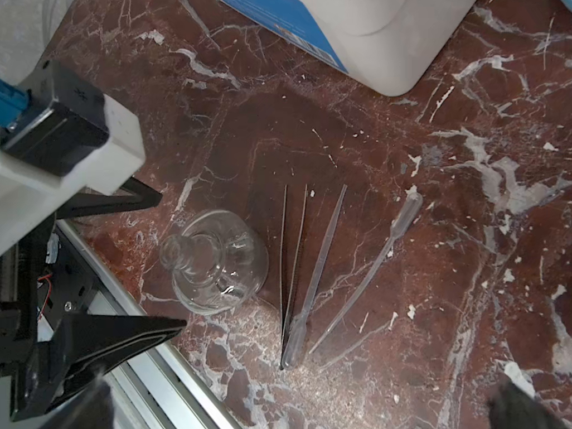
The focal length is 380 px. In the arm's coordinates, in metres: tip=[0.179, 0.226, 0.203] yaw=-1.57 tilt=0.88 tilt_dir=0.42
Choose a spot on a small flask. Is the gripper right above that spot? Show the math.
Small flask: pixel (216, 258)
Going straight down, the gripper lands at: (417, 344)
Gap right in the image ≈ -0.131 m
Gap up in the image ≈ 0.057 m
Image right, in the arm's axes = (cos(yaw), sin(yaw)) = (cos(-1.57), sin(-1.57)) = (0.001, -1.000)
Image up, in the arm's axes = (-sin(yaw), cos(yaw)) = (1.000, 0.001)
Move = gap right * image right + gap up * image up = -0.131 * (0.001, -1.000) + 0.057 * (1.000, 0.001) = (0.057, 0.131) m
Target = tip + move = (0.179, 0.226) + (0.057, 0.131) = (0.236, 0.357) m
Distance to move = sqrt(0.057^2 + 0.131^2) = 0.143 m
Lined up (within 0.02 m)? 0.143 >= 0.02, so no
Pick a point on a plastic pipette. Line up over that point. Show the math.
Plastic pipette: pixel (412, 205)
Going straight down, the gripper lands at: (417, 344)
Gap right in the image ≈ 0.008 m
Gap up in the image ≈ 0.092 m
Image right, in the arm's axes = (cos(yaw), sin(yaw)) = (cos(-1.57), sin(-1.57)) = (0.001, -1.000)
Image up, in the arm's axes = (-sin(yaw), cos(yaw)) = (1.000, 0.001)
Move = gap right * image right + gap up * image up = 0.008 * (0.001, -1.000) + 0.092 * (1.000, 0.001) = (0.092, -0.008) m
Target = tip + move = (0.179, 0.226) + (0.092, -0.008) = (0.271, 0.218) m
Distance to move = sqrt(0.092^2 + (-0.008)^2) = 0.092 m
Lined up already (within 0.02 m)? 0.092 >= 0.02, so no
